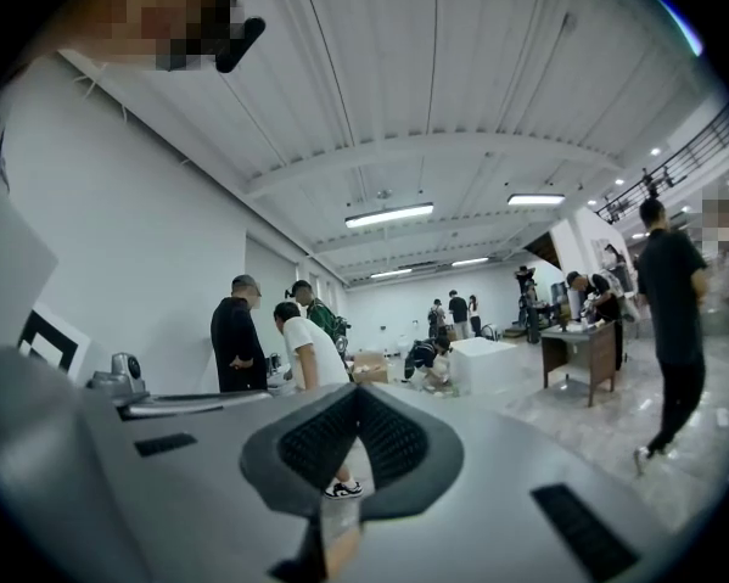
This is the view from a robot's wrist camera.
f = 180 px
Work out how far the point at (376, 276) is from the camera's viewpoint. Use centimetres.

Approx. 495.5 cm.

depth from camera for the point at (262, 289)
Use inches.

Approx. 91.9 in.

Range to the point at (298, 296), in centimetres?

Approx. 174.2 cm.

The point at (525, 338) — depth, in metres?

Approx. 4.026 m.

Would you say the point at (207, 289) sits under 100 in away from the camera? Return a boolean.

True

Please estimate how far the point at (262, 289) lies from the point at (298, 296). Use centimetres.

Approx. 97.0 cm.

